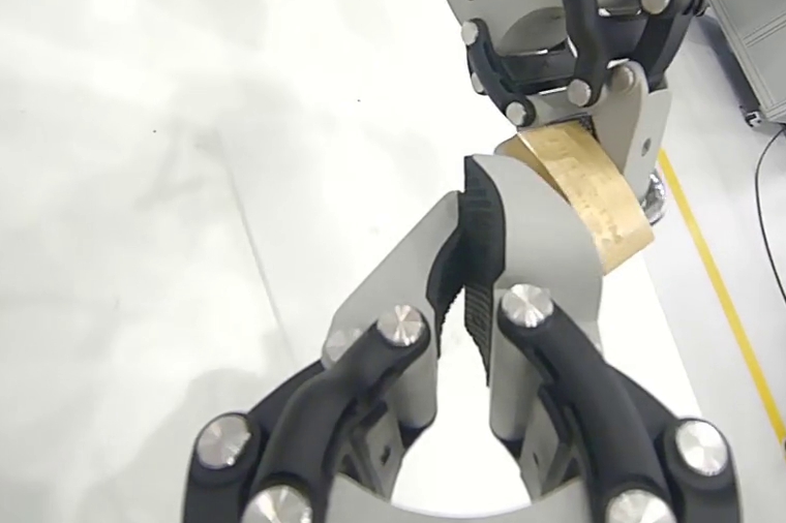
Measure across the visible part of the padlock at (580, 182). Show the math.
Physical size: about 5.1 cm
Edge pixels: (535, 129), (639, 251)
Apparent size = sqrt((639 - 535)^2 + (251 - 129)^2) = 160 px
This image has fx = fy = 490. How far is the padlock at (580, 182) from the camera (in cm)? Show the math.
Distance from the camera = focal length * physical size / apparent size = 490 * 5.1 / 160 = 15.6 cm
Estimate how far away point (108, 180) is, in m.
0.263
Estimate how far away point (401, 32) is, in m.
0.429
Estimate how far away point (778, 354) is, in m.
2.130
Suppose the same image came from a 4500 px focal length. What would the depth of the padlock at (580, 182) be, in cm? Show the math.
Distance from the camera = focal length * physical size / apparent size = 4500 * 5.1 / 160 = 143.4 cm
